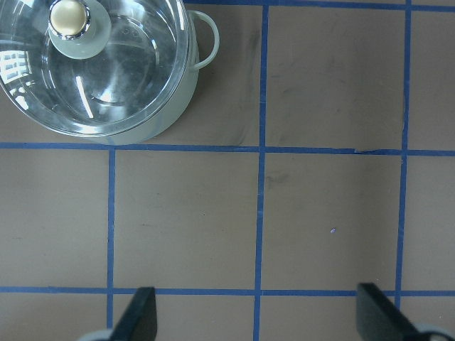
<question>Figure out whether the lid at pixel (90, 67) lies left or right of the hand.</question>
<answer>left</answer>
<question>distance from camera to the lid at pixel (90, 67)?</question>
<answer>18.3 inches</answer>
